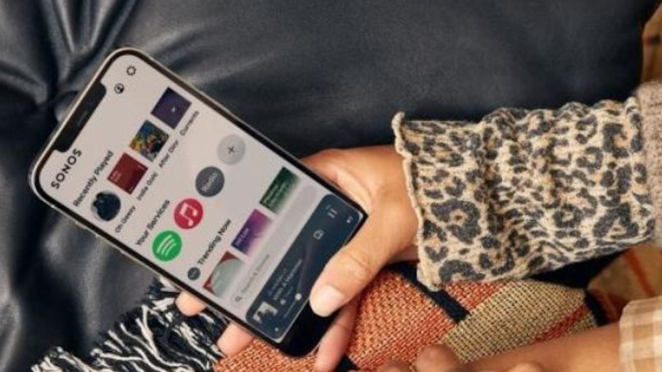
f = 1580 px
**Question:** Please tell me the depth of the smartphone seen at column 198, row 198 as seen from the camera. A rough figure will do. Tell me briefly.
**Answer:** About 714 mm.

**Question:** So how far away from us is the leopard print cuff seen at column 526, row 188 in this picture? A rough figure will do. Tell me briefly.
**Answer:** 719 mm or so.

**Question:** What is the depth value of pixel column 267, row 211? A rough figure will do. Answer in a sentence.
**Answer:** It's about 723 mm away.

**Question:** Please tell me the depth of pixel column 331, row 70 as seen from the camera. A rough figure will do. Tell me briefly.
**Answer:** Roughly 751 mm from the viewpoint.

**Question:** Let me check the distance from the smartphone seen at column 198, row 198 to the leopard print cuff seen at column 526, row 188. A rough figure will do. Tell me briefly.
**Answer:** Roughly 149 mm in a straight line.

